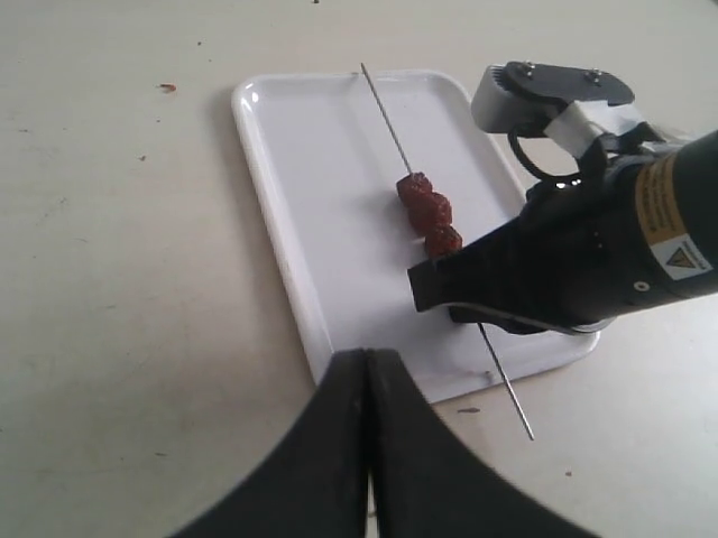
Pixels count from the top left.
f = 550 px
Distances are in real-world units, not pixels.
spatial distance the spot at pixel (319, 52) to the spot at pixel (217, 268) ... 23 centimetres
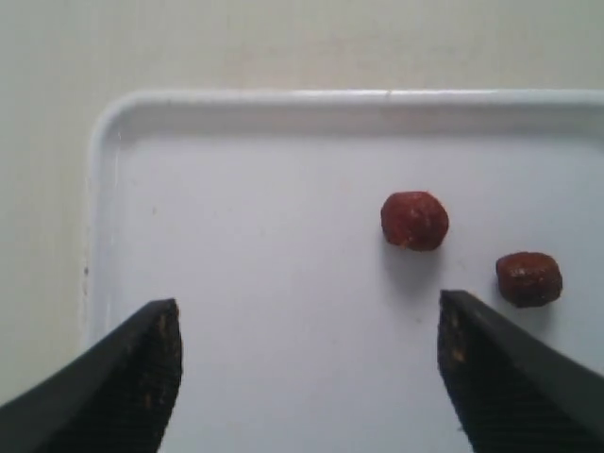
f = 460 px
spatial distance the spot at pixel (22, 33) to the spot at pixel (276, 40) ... 14 centimetres
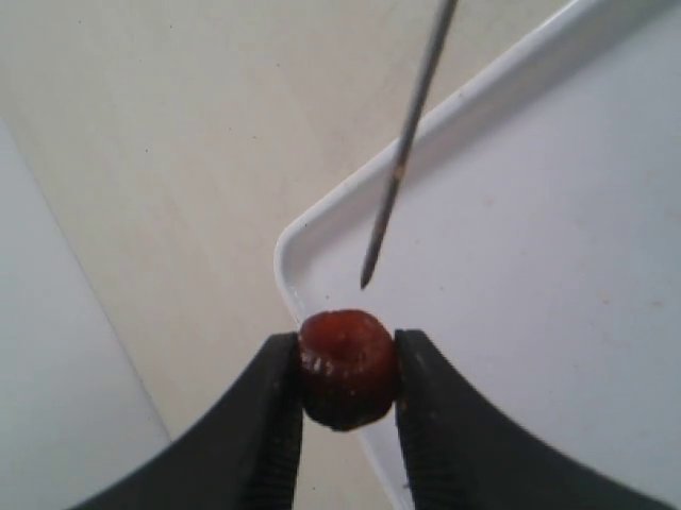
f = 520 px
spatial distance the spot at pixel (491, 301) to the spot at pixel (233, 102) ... 17 centimetres
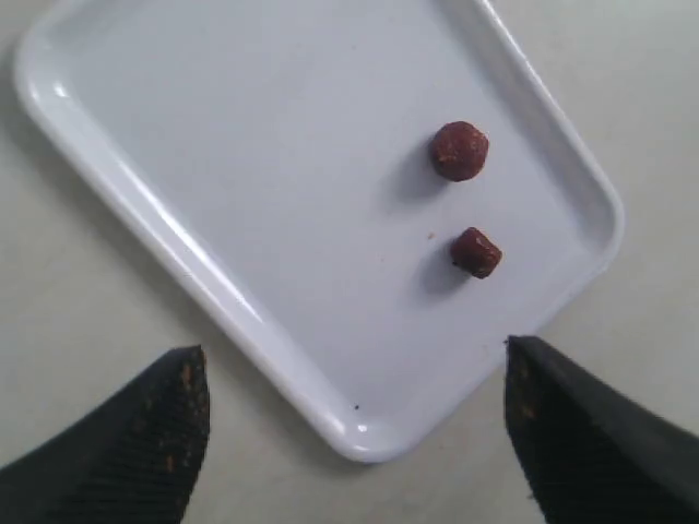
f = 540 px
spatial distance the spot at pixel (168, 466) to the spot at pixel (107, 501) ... 2 centimetres
